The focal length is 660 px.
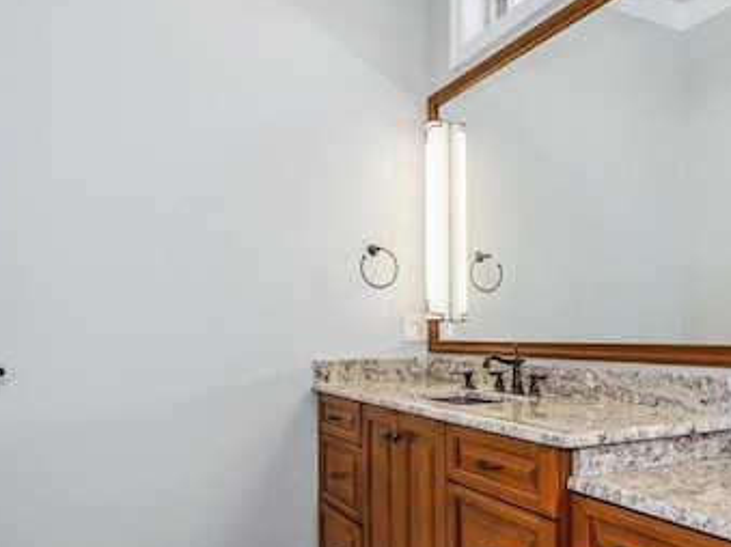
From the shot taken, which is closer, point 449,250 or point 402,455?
point 402,455

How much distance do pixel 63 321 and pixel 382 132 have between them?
5.08 feet

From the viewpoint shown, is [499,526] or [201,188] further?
[201,188]

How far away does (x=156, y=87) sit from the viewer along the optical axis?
2.82 metres

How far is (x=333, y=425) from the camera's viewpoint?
2.71 m

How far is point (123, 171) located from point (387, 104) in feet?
3.86

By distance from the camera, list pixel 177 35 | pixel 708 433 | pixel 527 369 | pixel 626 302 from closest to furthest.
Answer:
pixel 708 433
pixel 626 302
pixel 527 369
pixel 177 35

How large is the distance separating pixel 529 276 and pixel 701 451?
117cm

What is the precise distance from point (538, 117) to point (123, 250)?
1664mm

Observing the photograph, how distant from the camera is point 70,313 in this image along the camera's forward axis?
261 centimetres

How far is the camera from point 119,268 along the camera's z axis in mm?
2693

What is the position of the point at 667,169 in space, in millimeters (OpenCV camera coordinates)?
(905, -313, 1910)

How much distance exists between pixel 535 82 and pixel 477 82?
1.20 feet

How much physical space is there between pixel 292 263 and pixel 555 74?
1317 millimetres

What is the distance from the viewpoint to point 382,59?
10.5 feet

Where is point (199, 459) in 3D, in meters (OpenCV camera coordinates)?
(-0.65, 0.76, 2.73)

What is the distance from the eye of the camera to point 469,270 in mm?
2913

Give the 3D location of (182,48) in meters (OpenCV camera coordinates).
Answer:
(-0.69, -0.87, 2.87)

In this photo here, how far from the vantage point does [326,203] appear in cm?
302

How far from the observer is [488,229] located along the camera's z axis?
9.29 feet

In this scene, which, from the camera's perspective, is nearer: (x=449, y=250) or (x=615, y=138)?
(x=615, y=138)

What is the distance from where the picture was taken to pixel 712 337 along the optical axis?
1.65 m

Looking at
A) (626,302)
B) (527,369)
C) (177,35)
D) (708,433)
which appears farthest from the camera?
(177,35)
